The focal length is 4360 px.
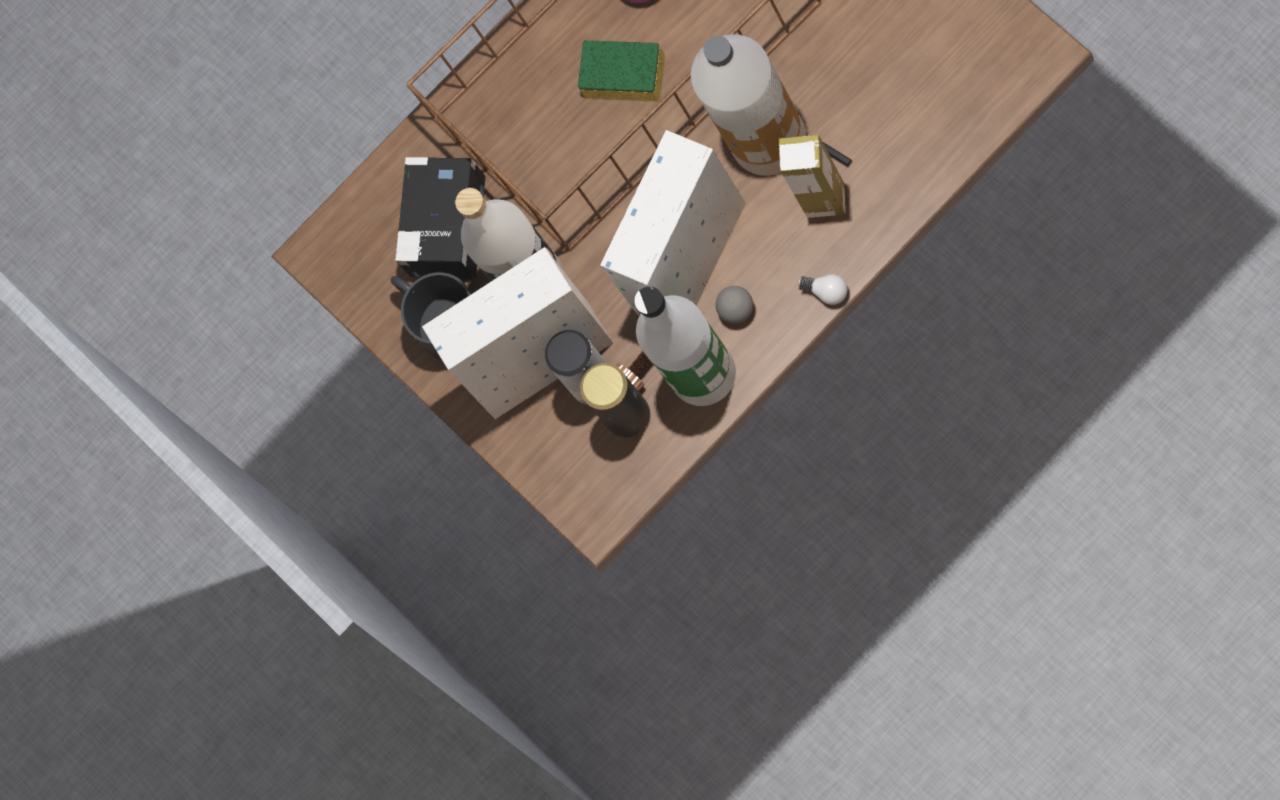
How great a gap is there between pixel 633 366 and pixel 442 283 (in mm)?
242

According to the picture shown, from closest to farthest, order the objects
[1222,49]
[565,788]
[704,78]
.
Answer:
[704,78] < [565,788] < [1222,49]

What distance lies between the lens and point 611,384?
479.9 cm

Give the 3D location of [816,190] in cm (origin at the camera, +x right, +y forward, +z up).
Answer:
(19.6, 484.8, 23.3)

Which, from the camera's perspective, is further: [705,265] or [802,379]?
[802,379]

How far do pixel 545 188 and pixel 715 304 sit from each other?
259 millimetres

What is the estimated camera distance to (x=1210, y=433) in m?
5.643

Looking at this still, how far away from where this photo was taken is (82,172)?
606.8 cm

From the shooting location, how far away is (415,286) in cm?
494.0

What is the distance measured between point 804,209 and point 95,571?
143.2 cm

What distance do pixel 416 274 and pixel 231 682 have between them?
101.5 centimetres

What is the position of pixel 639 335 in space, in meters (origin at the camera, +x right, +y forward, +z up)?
(-0.001, 4.739, 0.070)

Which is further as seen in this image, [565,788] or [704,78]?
[565,788]

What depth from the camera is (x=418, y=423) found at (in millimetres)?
5871

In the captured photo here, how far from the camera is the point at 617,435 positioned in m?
4.916

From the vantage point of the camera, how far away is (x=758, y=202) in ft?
16.275

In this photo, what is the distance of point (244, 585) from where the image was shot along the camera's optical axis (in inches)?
230.82
